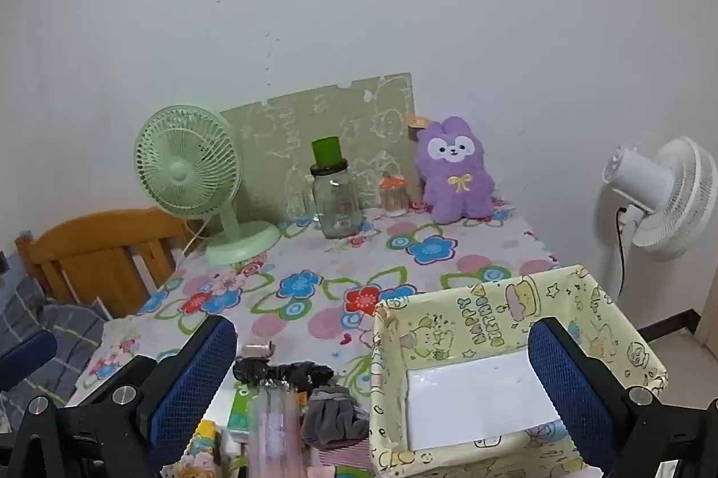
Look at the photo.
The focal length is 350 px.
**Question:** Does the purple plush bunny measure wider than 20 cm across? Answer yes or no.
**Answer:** no

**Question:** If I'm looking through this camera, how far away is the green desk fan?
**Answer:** about 52.4 cm

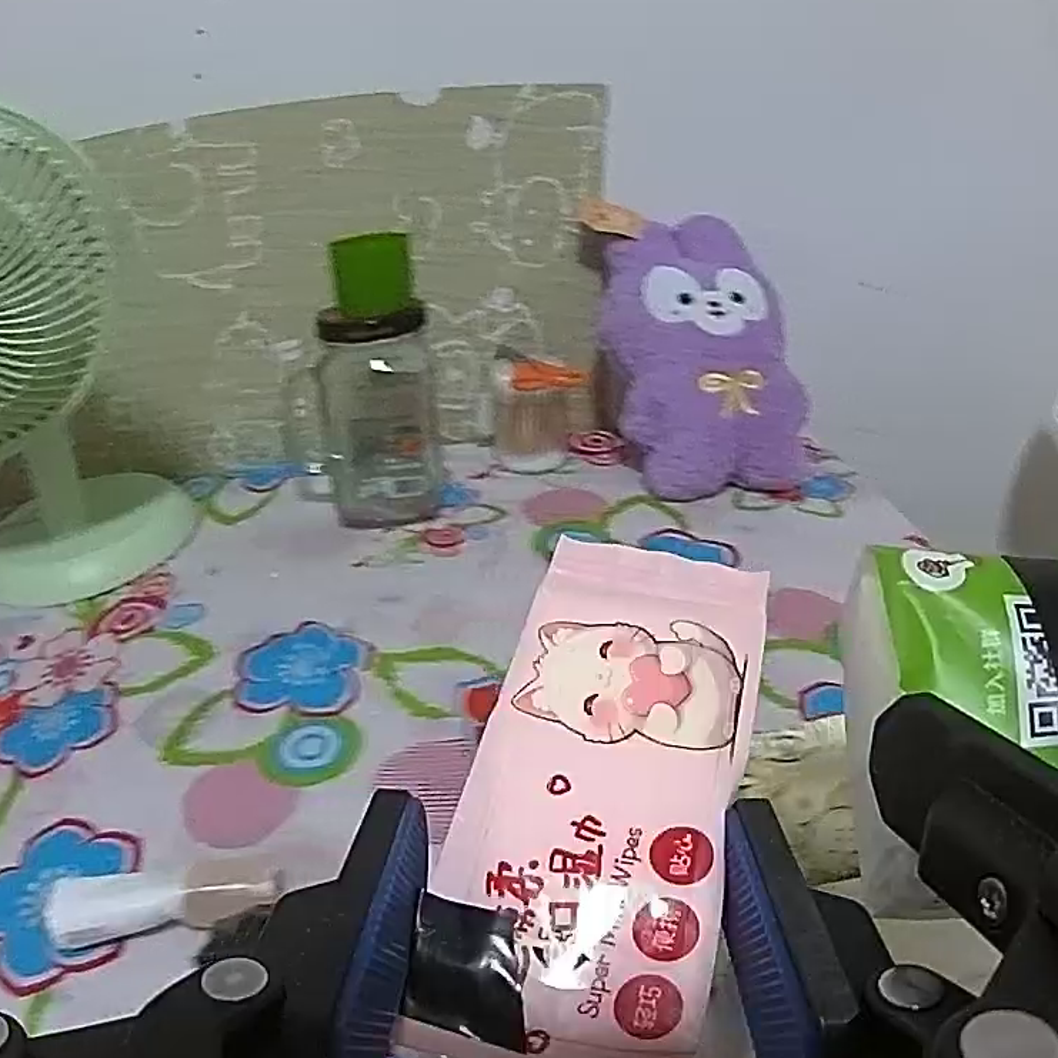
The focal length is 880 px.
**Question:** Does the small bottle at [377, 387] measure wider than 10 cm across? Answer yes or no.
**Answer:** no

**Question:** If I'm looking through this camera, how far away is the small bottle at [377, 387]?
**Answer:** about 52.7 cm

